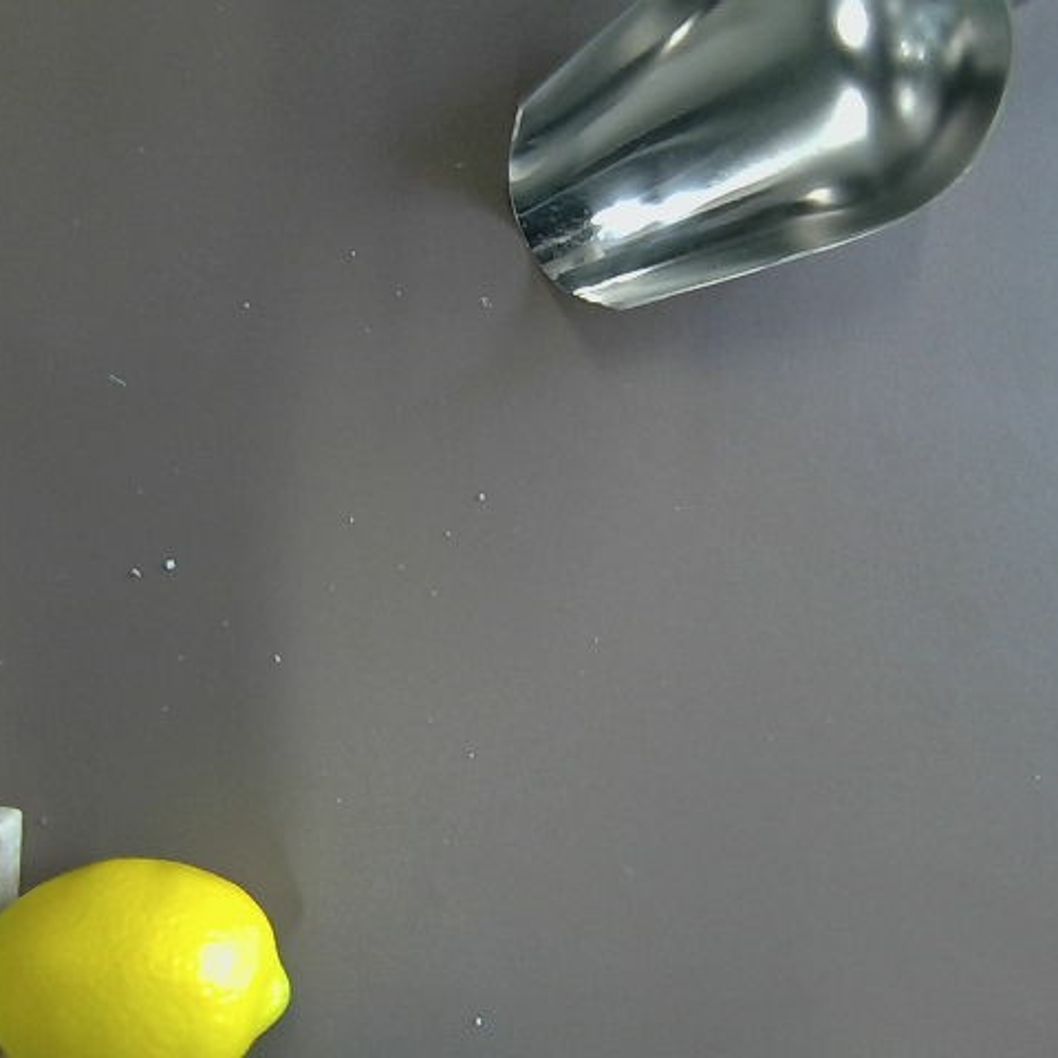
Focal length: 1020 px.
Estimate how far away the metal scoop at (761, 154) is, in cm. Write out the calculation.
Physical size ≈ 13.8 cm
Opposite edges: (508, 154), (975, 154)
Apparent size = 975 - 508 = 467 px
Depth = focal length * physical size / apparent size = 1020 * 13.8 / 467 = 30.1 cm
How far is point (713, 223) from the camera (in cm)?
31.6
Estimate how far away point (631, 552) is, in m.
0.344
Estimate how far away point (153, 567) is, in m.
0.332
